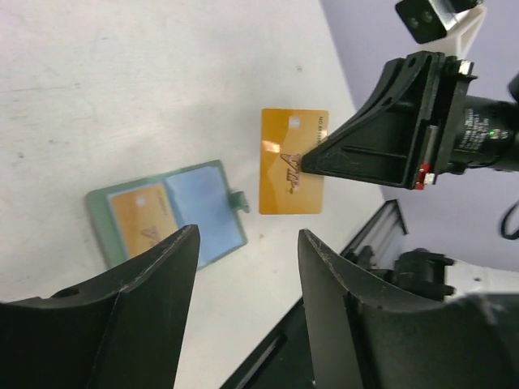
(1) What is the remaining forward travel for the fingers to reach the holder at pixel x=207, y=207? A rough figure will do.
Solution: 5 in
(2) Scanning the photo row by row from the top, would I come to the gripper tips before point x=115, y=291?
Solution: Yes
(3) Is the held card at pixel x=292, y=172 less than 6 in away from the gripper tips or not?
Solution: Yes
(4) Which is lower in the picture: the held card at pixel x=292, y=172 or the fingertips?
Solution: The fingertips
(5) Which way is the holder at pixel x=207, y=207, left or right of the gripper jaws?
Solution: Left
